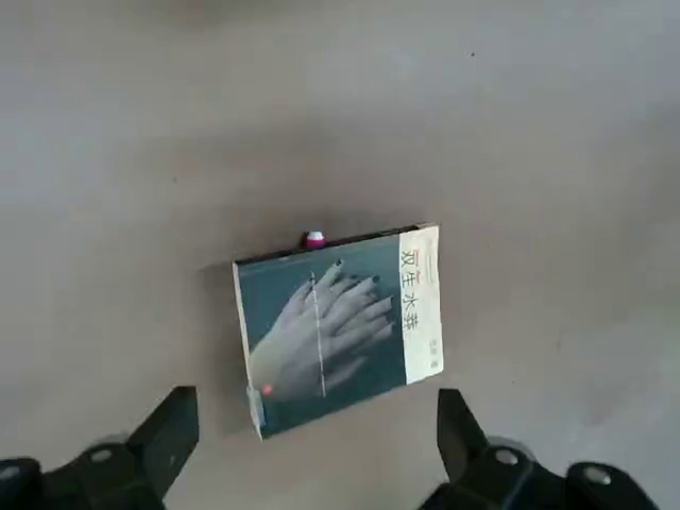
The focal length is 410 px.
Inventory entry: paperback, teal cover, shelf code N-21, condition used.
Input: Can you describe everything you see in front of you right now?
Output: A book with a dark teal cover showing pale hands lies slightly tilted on a plain greyish surface, with a white strip of Chinese characters along its right side. A small pink and white object peeks out from behind its top edge. The black fingers of my gripper are visible at the lower left and lower right.
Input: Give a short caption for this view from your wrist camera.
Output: Book between two gripper fingers
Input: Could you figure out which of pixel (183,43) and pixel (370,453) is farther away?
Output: pixel (370,453)
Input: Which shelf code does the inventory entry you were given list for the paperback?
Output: The entry lists shelf code N-21.
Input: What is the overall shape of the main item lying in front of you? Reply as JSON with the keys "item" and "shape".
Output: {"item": "book", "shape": "rectangular"}
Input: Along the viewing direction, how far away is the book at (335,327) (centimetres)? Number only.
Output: 38.2
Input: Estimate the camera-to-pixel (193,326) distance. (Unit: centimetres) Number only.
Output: 35.2
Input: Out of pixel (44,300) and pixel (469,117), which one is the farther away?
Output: pixel (469,117)
